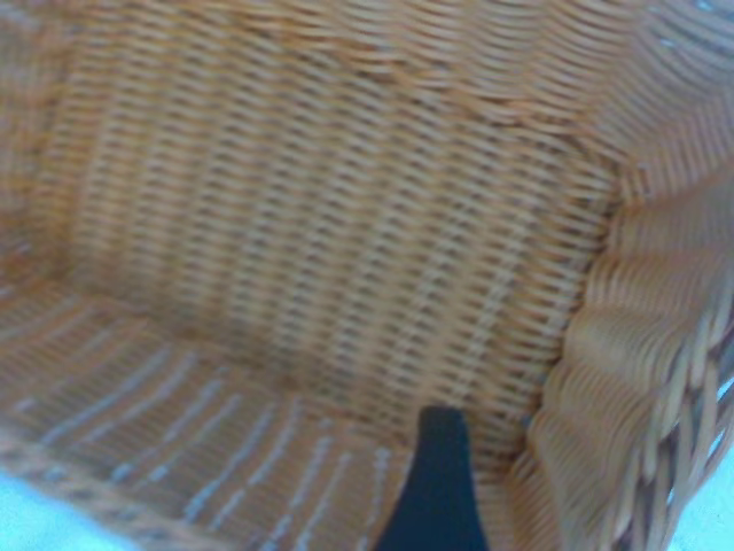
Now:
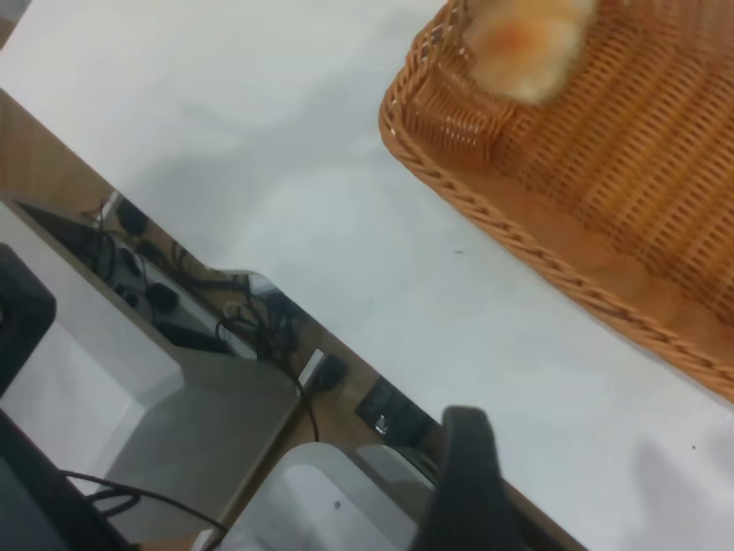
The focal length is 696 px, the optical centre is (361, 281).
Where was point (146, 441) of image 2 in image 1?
out of view
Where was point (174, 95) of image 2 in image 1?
out of view
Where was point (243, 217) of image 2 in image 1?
out of view
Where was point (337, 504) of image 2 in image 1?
out of view
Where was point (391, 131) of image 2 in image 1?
out of view
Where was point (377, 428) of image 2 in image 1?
hidden
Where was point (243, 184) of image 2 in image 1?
out of view
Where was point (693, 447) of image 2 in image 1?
out of view
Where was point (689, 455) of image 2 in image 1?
out of view
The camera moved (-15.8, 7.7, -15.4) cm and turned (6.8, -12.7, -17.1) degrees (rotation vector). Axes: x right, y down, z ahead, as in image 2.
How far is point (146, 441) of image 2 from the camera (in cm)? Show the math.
Match in image 1: out of view, so can't triangulate
Estimated depth ≈ 110.0 cm
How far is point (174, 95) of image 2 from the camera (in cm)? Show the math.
Match in image 1: out of view, so can't triangulate
Estimated depth ≈ 62.9 cm
